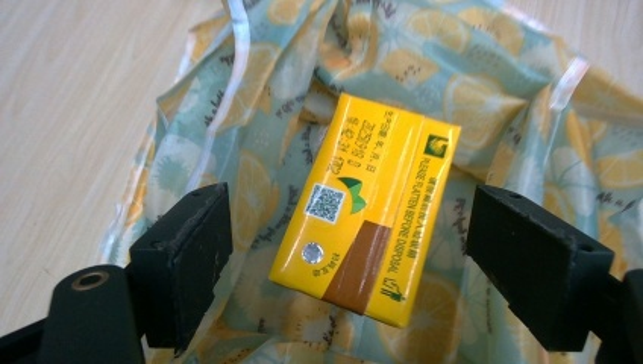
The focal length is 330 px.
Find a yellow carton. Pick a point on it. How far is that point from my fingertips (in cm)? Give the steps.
Where the fingertips would meet: pixel (349, 204), depth ≈ 11.4 cm
Yellow carton: pixel (351, 255), depth ≈ 9.3 cm
Ahead = object depth − fingertip depth = 9.3 − 11.4 = -2.1 cm
Right of the fingertips ≈ -0.1 cm
Down from the fingertips ≈ 1.3 cm
Straight-line distance = √(ahead² + right² + down²) = √((-2.1)² + (-0.1)² + 1.3²) = 2.5 cm
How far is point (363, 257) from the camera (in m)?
0.093
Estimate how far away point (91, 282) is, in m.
0.063
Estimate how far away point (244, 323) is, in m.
0.189
